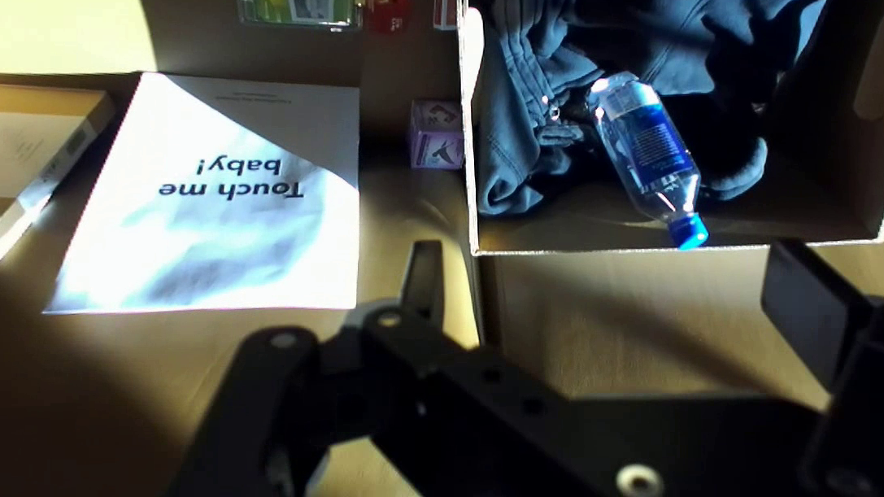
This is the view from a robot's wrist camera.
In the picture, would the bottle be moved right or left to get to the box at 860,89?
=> right
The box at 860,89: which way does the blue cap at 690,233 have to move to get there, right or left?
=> right
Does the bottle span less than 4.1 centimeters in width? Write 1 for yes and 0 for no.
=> 0
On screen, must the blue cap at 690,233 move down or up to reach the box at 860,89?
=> up
